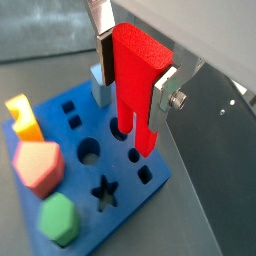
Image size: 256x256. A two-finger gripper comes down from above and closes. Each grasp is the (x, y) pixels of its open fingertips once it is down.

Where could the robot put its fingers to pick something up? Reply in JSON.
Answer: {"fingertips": [[45, 250], [77, 197]]}

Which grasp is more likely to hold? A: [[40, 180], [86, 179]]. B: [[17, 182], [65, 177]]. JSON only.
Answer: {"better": "B", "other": "finger_hits_object"}

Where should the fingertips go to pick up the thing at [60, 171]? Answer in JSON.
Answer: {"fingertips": [[22, 194], [66, 149]]}

